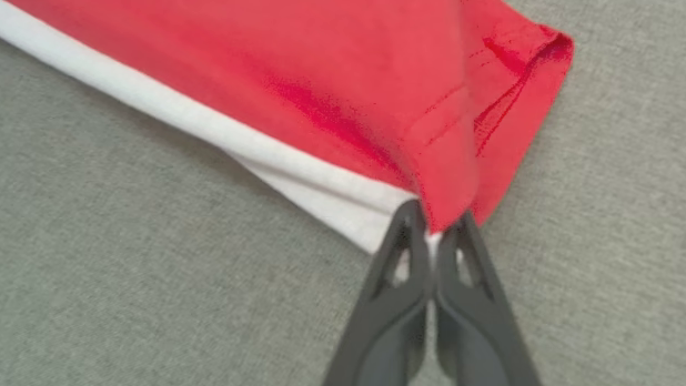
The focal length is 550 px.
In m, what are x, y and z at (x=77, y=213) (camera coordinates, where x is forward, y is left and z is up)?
(0.226, 0.100, -0.008)

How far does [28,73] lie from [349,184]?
0.180 meters

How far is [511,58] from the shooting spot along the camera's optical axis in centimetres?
19.3

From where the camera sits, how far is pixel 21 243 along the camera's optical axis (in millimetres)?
228

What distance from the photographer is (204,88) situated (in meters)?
0.194

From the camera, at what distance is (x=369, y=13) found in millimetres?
204

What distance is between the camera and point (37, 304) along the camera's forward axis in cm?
21.6

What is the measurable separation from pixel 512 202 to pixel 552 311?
0.039m

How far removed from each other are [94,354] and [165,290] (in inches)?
1.24

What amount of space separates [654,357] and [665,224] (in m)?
0.043

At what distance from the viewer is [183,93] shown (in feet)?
0.648

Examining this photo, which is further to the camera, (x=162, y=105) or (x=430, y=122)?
(x=162, y=105)

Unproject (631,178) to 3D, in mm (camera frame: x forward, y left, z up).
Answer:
(172, -98, 5)

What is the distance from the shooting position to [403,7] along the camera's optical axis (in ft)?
0.660

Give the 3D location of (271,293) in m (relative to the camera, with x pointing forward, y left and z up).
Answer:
(0.190, 0.023, -0.033)

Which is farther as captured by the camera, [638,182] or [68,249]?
[68,249]

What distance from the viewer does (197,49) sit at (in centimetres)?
20.8

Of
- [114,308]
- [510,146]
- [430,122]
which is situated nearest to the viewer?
[430,122]

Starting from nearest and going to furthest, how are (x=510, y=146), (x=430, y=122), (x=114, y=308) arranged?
1. (x=430, y=122)
2. (x=510, y=146)
3. (x=114, y=308)

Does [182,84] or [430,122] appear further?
[182,84]

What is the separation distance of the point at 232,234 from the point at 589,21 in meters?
0.161

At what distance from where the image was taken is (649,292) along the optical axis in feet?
0.512

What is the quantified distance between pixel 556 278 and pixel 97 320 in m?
0.158
